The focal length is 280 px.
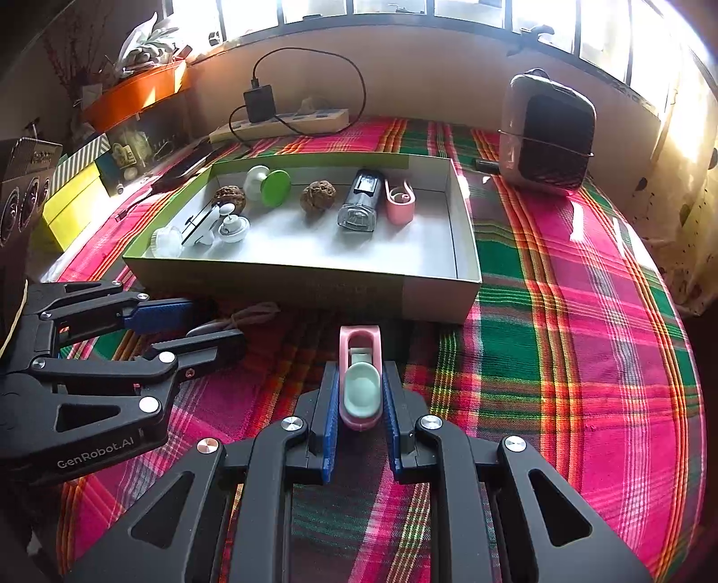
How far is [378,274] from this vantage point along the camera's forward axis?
0.12m

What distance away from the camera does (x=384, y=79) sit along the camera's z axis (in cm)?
37.7

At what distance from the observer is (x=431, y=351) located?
0.447 ft

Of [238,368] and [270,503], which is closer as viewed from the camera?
[270,503]

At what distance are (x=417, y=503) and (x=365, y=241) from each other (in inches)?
6.41

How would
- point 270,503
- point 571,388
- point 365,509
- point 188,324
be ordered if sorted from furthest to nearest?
point 188,324 > point 571,388 > point 365,509 > point 270,503

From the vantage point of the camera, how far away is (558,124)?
0.577ft

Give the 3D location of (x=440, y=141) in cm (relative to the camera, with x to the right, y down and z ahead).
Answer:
(12.2, -23.2, 34.1)

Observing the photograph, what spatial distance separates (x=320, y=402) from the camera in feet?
0.29

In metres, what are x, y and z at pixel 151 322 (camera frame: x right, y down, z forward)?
(-0.112, 0.012, 0.119)

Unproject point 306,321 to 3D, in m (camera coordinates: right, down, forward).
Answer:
(-0.028, 0.011, 0.152)

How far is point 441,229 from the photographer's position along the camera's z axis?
0.646ft

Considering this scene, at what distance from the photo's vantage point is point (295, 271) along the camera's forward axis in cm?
13.2

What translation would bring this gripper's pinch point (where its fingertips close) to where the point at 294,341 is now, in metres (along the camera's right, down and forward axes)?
(-0.035, -0.014, 0.016)

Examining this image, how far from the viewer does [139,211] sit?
27.3 centimetres

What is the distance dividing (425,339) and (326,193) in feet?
0.43

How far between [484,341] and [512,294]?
45 mm

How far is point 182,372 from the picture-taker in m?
0.10

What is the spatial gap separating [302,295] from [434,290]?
69mm

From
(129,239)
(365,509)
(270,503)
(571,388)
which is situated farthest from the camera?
(129,239)

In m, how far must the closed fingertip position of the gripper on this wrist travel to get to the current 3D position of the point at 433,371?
0.04

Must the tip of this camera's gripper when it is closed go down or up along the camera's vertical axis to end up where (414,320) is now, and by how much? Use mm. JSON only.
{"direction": "up", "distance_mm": 26}

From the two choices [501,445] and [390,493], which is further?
[390,493]

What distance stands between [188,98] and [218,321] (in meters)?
0.62

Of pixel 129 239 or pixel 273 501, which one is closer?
pixel 273 501

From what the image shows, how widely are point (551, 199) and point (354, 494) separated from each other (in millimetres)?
330

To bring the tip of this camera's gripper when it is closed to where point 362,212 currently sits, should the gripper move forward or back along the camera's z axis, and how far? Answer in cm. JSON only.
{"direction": "forward", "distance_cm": 5.6}
